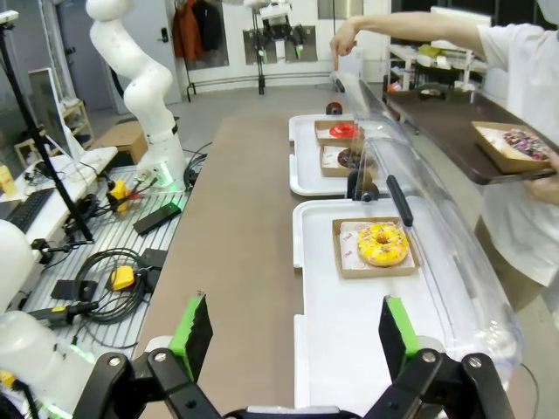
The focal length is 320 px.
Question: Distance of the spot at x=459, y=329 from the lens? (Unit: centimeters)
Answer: 25

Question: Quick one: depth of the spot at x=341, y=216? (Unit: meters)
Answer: 0.63

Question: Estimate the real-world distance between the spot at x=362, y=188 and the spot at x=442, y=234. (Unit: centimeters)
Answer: 29

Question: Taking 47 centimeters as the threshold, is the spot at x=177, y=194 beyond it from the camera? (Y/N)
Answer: Y.

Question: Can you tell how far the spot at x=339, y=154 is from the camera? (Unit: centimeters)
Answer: 81

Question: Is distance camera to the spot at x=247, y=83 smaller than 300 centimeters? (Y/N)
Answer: N.

